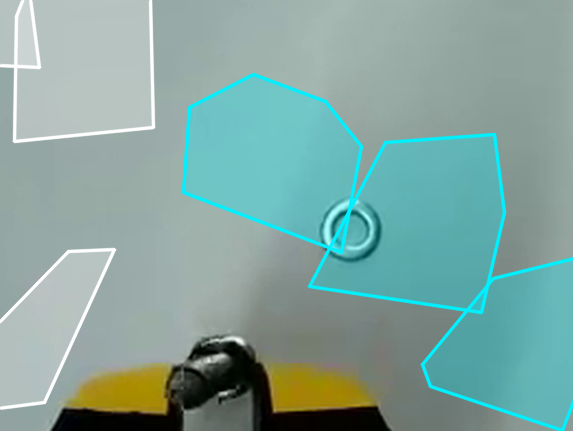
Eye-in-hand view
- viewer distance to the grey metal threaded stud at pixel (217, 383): 4.9 inches
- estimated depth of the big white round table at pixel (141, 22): 6.7 inches
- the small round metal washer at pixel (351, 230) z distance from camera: 5.9 inches
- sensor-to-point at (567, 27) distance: 6.3 inches
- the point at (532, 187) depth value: 5.9 inches
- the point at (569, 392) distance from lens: 5.3 inches
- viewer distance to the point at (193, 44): 6.5 inches
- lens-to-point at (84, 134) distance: 6.4 inches
